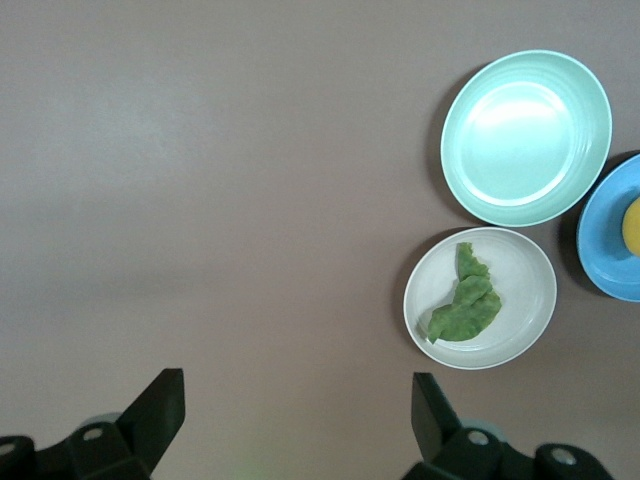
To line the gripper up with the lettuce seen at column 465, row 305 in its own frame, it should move 191 millimetres right and 45 millimetres down.
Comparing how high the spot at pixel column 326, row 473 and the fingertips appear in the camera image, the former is lower.
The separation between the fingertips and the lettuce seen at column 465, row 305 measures 381 millimetres.
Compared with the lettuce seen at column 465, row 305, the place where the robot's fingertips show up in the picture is lower.
